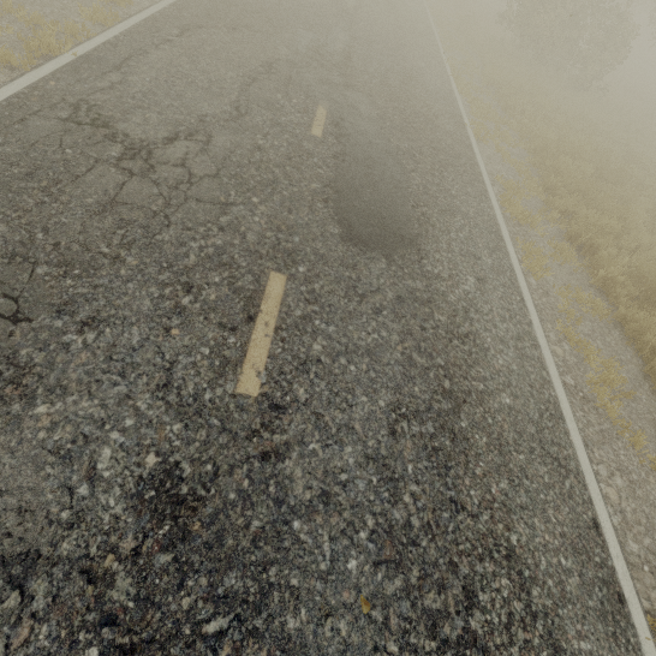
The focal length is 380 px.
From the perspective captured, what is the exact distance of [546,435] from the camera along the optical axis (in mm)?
4118

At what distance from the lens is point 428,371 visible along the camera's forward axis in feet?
13.1

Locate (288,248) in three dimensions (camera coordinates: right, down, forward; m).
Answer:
(-0.45, -0.89, 4.38)

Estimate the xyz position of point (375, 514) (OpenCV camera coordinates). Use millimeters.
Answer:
(350, 1399, 2813)

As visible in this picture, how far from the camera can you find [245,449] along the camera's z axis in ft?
9.03

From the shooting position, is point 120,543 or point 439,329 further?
point 439,329

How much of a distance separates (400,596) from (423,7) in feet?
79.2

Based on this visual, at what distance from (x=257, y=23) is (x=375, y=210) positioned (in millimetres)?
6641

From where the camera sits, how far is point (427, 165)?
740 cm

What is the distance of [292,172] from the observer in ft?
17.8

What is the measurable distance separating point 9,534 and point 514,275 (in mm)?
6490

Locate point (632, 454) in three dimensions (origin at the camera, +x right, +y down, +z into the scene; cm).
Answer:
(367, 154, 472)

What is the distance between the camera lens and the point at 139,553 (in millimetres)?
2143

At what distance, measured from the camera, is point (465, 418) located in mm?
3788

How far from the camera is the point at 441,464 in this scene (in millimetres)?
3333

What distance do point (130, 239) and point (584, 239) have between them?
27.0 ft

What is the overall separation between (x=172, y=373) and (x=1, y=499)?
4.09 ft

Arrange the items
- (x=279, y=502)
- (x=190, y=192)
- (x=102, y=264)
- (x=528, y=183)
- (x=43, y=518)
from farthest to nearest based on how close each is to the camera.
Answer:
(x=528, y=183)
(x=190, y=192)
(x=102, y=264)
(x=279, y=502)
(x=43, y=518)

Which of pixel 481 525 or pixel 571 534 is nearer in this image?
pixel 481 525

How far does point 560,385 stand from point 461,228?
2.84 meters

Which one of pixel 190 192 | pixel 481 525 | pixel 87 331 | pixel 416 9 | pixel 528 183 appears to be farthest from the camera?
pixel 416 9

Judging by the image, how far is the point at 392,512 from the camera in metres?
2.88
